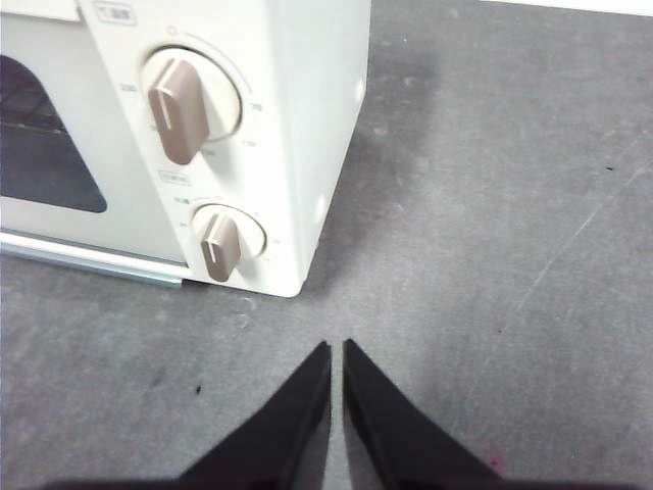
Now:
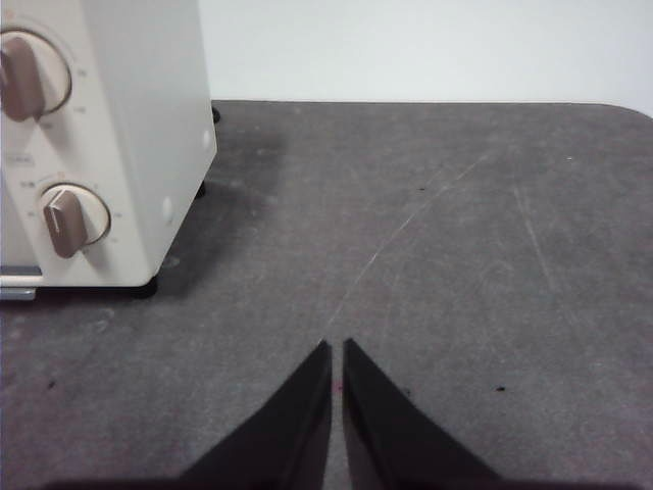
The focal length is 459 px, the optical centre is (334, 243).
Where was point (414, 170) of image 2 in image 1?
[602, 135]
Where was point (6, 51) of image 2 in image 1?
[172, 93]
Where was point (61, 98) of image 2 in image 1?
[228, 129]
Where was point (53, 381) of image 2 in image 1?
[200, 385]
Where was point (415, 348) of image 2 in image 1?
[585, 424]
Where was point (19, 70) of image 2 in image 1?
[185, 111]
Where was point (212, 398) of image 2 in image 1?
hidden
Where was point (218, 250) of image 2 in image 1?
[360, 233]
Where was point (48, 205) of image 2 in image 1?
[206, 238]
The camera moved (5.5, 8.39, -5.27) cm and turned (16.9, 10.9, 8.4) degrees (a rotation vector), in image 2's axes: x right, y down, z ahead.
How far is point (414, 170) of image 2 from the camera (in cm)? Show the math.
Match in image 1: (602, 135)
Lens distortion: small
With the camera's turn undone = (602, 135) rotated by (-16.9, -10.9, -8.4) degrees = (482, 248)
Disparity in y = 248 - 170 = 78 px
Pixels from centre = 248 - 243 = 5 px
Depth = (focal length * move down - pixels from centre * move ahead) / disparity = (459 * 8.39 - 5 * (-5.27)) / 78 = (3851.01 - (-26.35)) / 78 = 3877.36 / 78 = 49.7 cm
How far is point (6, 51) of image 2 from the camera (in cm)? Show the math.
Match in image 1: (172, 93)
Lens distortion: small
With the camera's turn undone = (172, 93) rotated by (-16.9, -10.9, -8.4) degrees = (64, 259)
Disparity in y = 259 - 51 = 208 px
Pixels from centre = 259 - 243 = 16 px
Depth = (focal length * move down - pixels from centre * move ahead) / disparity = (459 * 8.39 - 16 * (-5.27)) / 208 = (3851.01 - (-84.32)) / 208 = 3935.33 / 208 = 18.9 cm
